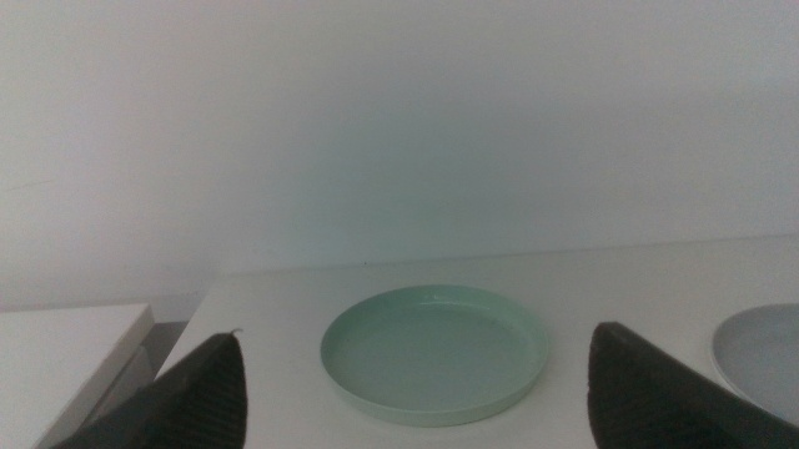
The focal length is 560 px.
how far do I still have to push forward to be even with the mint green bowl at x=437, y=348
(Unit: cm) About 30.4 centimeters along the axis.
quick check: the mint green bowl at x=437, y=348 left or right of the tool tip Right!
